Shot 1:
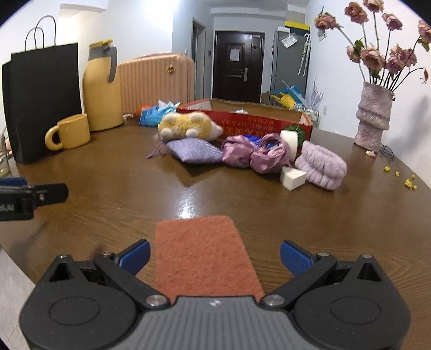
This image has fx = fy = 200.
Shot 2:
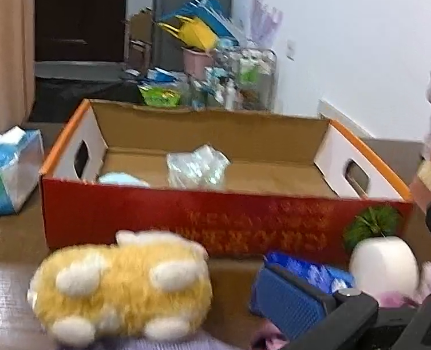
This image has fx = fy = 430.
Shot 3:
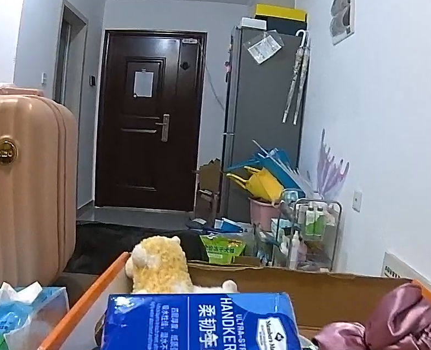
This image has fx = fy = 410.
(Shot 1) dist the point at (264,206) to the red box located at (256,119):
24.1 cm
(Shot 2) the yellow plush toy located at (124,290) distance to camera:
21.7 cm
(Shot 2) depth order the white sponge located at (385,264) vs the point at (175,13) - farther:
the point at (175,13)
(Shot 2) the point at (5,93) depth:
45.9 cm
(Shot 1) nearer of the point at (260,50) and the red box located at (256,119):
the red box located at (256,119)
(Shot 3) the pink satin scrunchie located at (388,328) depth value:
28.7 cm
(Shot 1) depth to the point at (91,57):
43.1 cm
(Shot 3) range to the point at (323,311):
41.7 cm
